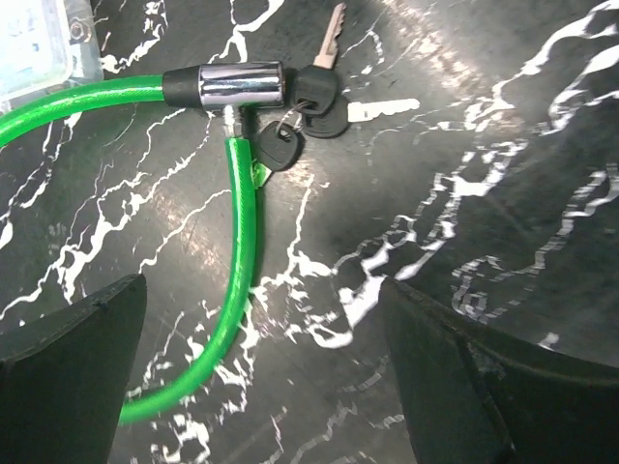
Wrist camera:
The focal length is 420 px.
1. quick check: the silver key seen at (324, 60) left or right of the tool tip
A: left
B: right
B
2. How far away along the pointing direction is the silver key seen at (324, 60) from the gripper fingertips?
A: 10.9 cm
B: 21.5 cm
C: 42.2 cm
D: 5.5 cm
A
